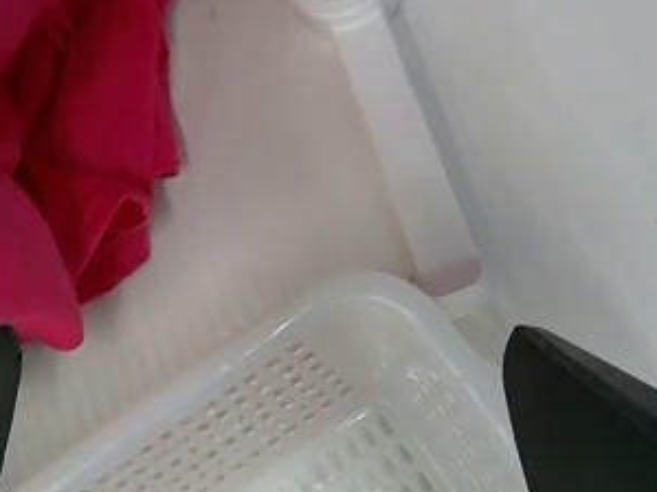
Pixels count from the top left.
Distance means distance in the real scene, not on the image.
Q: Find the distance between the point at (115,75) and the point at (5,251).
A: 146 millimeters
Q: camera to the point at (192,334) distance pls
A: 444 millimeters
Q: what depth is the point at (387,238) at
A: 436 millimeters
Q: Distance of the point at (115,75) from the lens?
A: 443 millimeters
